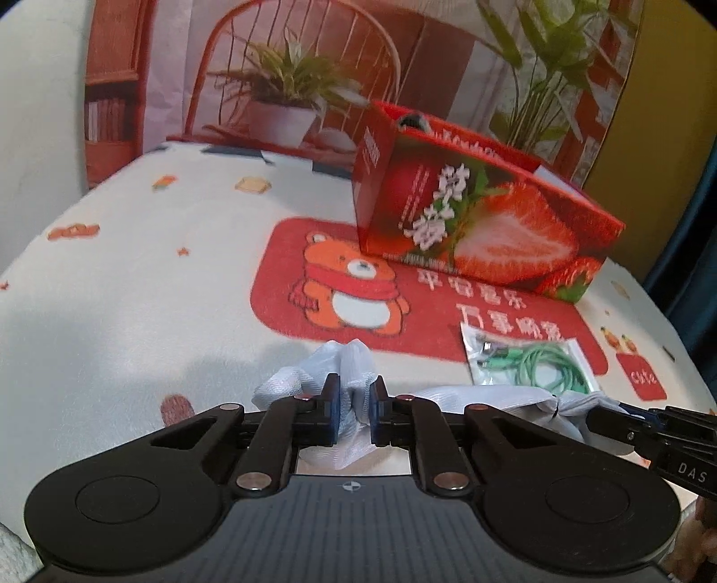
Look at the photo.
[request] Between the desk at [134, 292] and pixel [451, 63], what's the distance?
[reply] 0.655m
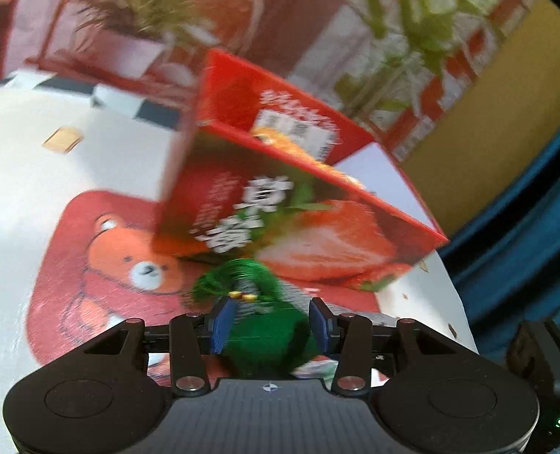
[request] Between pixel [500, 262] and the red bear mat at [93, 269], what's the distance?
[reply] 0.781m
